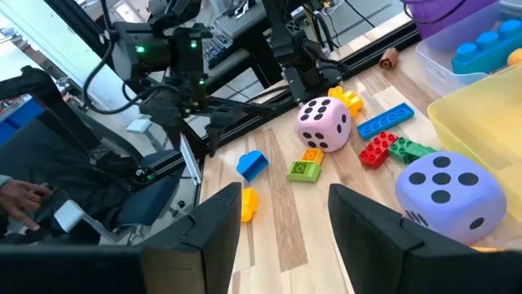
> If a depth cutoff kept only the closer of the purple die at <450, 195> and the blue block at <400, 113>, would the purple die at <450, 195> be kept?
Yes.
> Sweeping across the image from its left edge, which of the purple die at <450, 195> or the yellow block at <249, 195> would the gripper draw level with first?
The yellow block.
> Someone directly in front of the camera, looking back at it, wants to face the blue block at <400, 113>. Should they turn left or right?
Left.
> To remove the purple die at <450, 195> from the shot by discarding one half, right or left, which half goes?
Right.
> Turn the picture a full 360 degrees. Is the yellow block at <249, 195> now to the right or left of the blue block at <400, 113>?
Left.
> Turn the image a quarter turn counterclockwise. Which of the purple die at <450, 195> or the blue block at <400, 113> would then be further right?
The purple die.
